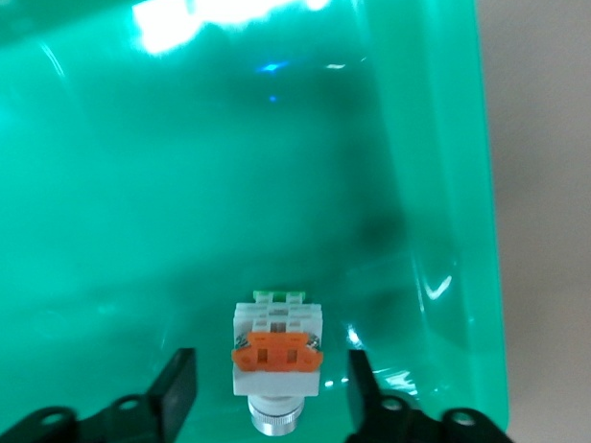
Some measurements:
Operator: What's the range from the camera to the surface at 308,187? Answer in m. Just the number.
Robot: 0.148
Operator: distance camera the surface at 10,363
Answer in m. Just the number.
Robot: 0.183
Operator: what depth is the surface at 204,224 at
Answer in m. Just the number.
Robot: 0.154
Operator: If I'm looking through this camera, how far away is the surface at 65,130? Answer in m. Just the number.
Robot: 0.137
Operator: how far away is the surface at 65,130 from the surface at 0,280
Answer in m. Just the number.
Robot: 0.079
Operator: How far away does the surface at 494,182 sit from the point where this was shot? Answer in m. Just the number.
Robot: 0.153
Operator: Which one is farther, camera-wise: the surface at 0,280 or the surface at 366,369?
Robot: surface at 0,280
